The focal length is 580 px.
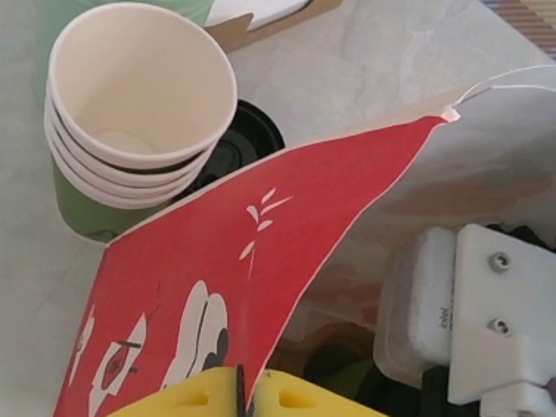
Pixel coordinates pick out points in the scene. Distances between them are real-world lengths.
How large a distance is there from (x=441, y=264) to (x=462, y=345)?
23mm

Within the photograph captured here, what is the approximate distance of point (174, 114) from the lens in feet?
1.085

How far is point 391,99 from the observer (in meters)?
0.545

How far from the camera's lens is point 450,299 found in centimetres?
15.7

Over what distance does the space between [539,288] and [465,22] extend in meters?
0.539

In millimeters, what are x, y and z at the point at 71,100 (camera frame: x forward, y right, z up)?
(289, -106, 55)

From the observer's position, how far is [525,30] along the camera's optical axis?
0.736 meters

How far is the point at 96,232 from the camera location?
357mm

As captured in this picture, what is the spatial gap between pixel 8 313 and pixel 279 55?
310 mm

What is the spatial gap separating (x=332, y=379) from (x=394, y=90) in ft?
1.115

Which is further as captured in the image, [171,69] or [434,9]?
[434,9]

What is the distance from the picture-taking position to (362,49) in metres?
0.557

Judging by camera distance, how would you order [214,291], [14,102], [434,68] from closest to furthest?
[214,291] → [14,102] → [434,68]

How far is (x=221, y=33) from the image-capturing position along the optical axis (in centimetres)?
44.5

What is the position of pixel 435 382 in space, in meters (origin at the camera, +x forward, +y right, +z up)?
(0.151, 0.040, -0.044)

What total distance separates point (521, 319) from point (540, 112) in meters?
0.055

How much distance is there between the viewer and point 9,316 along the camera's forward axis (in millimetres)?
348

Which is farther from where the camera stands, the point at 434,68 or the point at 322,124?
the point at 434,68

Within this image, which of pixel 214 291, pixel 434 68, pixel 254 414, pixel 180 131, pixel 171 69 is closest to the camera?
pixel 254 414

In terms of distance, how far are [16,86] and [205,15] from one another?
16.8 centimetres

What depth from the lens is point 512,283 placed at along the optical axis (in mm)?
159

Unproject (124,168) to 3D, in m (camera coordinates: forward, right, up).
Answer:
(0.260, -0.070, 0.018)

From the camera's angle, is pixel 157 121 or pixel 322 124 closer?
pixel 157 121
